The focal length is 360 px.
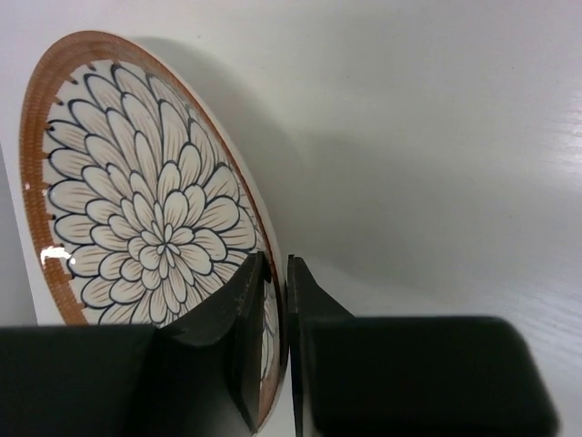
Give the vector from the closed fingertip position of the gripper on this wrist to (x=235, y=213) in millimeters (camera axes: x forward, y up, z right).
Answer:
(11, 21, -20)

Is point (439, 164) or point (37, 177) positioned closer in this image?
point (439, 164)

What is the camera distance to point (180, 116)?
161mm

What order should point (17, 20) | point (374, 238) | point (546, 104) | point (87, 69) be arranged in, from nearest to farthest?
point (546, 104), point (374, 238), point (87, 69), point (17, 20)

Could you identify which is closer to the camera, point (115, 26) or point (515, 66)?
point (515, 66)

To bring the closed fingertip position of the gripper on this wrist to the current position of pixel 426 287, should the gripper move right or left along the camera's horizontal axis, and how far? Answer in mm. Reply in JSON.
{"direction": "right", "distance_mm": 57}

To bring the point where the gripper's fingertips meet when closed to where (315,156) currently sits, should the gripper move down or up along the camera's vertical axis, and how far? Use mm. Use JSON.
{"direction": "up", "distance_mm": 44}

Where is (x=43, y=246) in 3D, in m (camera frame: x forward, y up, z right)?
(0.222, -0.018, -0.158)

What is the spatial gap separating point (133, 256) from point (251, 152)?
0.340 ft

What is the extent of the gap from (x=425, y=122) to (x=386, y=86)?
1.8 cm

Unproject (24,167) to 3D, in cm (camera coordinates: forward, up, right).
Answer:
(20.9, 3.0, -16.0)

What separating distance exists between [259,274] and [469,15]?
102 mm

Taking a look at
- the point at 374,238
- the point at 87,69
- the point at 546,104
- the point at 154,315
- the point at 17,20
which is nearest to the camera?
the point at 546,104

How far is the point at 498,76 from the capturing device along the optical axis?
0.106 m

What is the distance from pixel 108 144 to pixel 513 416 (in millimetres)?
208

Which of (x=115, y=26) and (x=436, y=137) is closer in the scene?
(x=436, y=137)

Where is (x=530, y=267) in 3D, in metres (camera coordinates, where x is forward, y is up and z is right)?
(0.116, -0.016, 0.078)

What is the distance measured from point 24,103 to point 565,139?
24.5 cm

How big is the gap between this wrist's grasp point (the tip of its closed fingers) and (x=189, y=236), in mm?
57

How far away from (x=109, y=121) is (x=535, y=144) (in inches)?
7.39

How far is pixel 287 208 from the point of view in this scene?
159mm

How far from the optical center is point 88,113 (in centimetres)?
18.6

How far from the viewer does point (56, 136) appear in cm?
19.8

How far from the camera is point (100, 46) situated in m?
0.160

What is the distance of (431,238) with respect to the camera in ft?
0.429

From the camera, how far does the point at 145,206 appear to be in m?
0.193

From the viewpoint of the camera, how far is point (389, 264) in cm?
14.2
